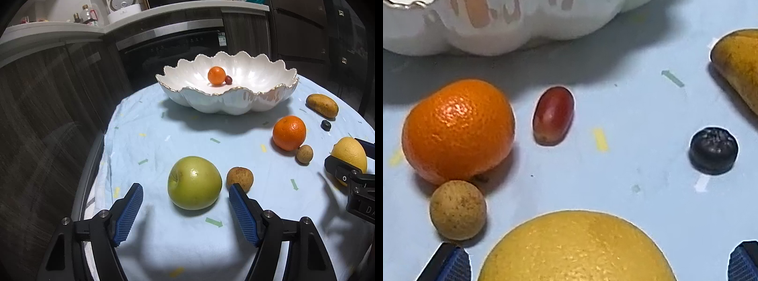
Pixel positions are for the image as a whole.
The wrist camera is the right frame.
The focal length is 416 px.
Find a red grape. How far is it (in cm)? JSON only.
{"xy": [553, 114], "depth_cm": 18.4}
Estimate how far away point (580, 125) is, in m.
0.194
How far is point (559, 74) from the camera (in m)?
0.223
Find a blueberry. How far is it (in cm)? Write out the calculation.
Location: (714, 149)
Edges: (689, 146), (737, 155)
Span in pixels = √((737 − 689)² + (155 − 146)²) = 49 px
Actual span ≈ 2.1 cm
Distance from the camera = focal length × actual span / span in pixels = 416 × 2.1 / 49 = 17.8 cm
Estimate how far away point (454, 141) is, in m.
0.145
